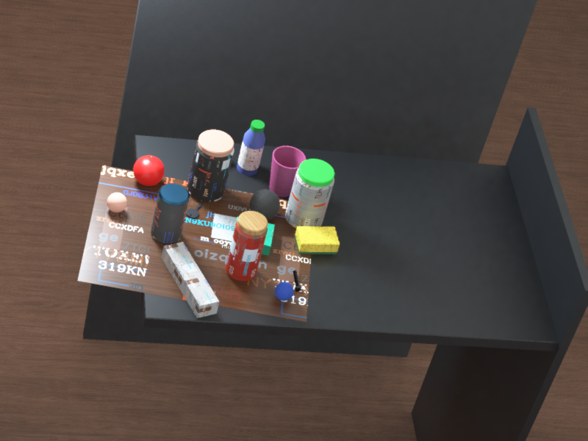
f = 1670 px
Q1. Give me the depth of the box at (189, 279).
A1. 343 centimetres

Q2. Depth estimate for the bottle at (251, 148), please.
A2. 370 centimetres

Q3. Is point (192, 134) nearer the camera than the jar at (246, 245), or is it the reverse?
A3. the jar at (246, 245)

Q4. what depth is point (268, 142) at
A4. 413 centimetres

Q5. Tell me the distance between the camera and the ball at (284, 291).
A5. 346 centimetres

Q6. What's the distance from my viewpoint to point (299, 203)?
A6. 361 centimetres

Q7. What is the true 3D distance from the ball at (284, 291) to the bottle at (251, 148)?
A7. 40 centimetres

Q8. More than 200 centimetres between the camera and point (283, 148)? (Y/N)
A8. Y

